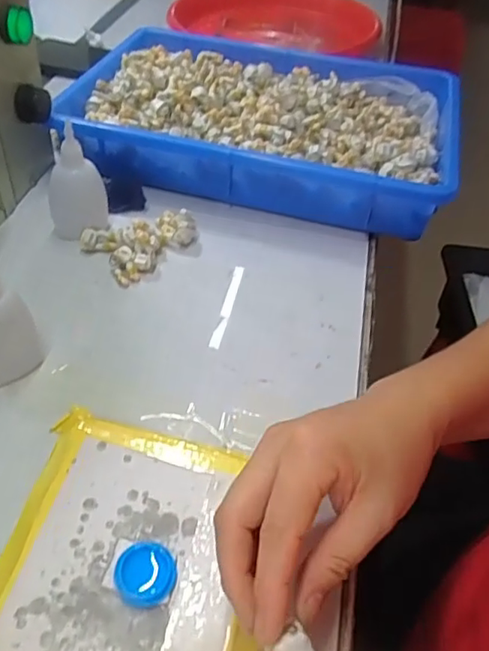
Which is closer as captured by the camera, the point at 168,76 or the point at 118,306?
the point at 118,306

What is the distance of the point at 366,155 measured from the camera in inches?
20.33

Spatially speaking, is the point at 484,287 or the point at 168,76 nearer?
the point at 168,76

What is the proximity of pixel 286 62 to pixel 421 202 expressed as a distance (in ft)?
0.89

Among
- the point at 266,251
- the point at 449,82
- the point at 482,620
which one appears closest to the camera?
the point at 482,620

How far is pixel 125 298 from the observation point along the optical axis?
42.6cm

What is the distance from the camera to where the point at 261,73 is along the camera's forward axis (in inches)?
23.36

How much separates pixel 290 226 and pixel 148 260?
0.443 feet

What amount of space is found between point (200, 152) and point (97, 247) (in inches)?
4.68

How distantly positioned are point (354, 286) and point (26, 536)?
29.2 cm

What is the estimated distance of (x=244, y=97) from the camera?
573 mm

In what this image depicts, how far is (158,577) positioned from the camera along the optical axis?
28.7cm

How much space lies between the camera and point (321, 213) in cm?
49.6

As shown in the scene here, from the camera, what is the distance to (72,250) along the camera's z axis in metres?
0.46

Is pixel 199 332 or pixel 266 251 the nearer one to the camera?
pixel 199 332

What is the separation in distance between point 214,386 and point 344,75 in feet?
1.41

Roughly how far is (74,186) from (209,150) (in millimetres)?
115

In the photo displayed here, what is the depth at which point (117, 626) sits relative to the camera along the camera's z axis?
272 millimetres

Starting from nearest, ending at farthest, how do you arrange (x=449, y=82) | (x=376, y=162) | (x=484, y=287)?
(x=376, y=162), (x=449, y=82), (x=484, y=287)

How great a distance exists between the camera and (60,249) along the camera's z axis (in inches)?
18.04

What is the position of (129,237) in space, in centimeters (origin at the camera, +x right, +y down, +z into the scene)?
(-9.4, -7.2, 45.0)

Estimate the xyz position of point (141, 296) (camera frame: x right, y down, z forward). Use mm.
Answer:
(-79, -23, 429)

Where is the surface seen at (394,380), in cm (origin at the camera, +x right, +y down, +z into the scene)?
(8.2, 2.9, 31.8)
